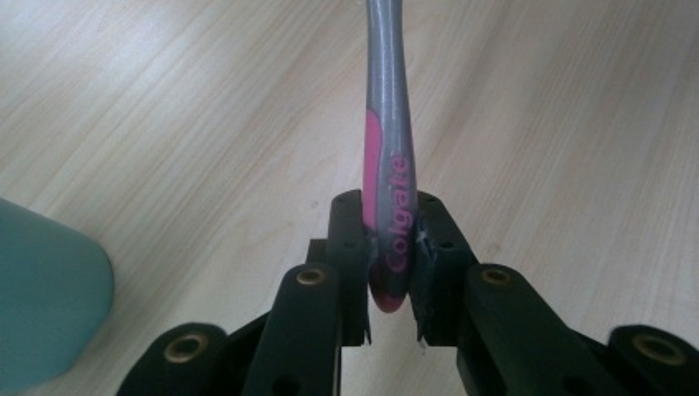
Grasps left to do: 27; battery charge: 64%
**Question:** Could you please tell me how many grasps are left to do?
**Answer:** 27 grasps.

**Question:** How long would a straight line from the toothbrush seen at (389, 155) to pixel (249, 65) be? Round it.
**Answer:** 16cm.

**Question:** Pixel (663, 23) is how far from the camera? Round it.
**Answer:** 19cm.

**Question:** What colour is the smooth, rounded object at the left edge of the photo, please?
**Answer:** It's teal.

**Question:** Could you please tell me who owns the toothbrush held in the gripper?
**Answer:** I'm sorry, but I can't tell from the photo who owns it.

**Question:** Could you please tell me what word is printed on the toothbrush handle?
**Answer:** The handle has the word "Colgate" printed on it.

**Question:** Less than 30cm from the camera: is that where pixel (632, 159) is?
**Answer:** Yes.

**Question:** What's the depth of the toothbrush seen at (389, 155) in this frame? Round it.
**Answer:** 8cm.

